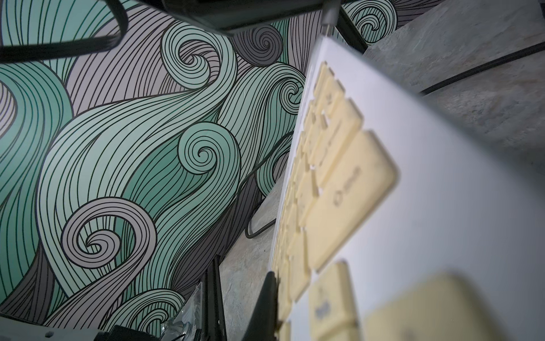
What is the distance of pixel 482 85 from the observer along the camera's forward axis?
8.23 inches

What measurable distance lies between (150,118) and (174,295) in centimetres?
41.1

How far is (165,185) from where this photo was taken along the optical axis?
456 millimetres

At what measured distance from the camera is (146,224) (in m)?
0.448

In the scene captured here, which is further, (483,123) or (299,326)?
(483,123)

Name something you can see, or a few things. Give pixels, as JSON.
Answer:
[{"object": "grey plug", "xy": [329, 14]}]

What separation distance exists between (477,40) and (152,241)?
67.9cm

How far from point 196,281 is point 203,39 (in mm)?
568

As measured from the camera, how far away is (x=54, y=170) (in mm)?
372

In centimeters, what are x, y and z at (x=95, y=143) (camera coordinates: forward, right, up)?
(39.4, -37.6, 4.8)

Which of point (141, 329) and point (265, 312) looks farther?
point (141, 329)

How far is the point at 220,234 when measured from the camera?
517mm

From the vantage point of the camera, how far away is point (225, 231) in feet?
1.713

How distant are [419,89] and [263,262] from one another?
347 mm

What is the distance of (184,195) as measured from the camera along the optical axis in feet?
1.554

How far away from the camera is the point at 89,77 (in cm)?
38.0

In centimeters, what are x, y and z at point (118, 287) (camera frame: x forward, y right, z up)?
(43.9, -36.5, -25.4)

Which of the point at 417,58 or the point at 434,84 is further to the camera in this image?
the point at 417,58
